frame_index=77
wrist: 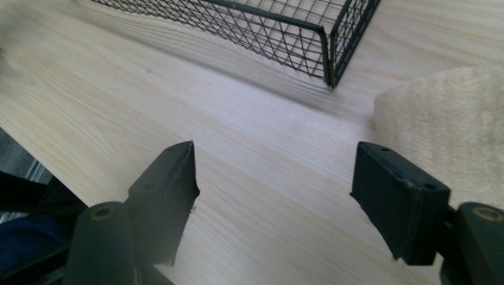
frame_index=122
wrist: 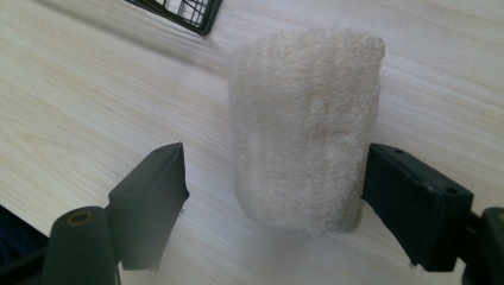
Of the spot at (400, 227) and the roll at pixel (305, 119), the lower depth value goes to the spot at (400, 227).
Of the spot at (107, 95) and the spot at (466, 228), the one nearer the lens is the spot at (466, 228).
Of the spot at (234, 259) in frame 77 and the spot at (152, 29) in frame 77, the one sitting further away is the spot at (152, 29) in frame 77.
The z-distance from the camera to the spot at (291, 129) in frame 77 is 20.8 centimetres.
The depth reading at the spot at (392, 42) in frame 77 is 19.8 centimetres.
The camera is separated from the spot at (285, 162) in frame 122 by 10.9 centimetres.
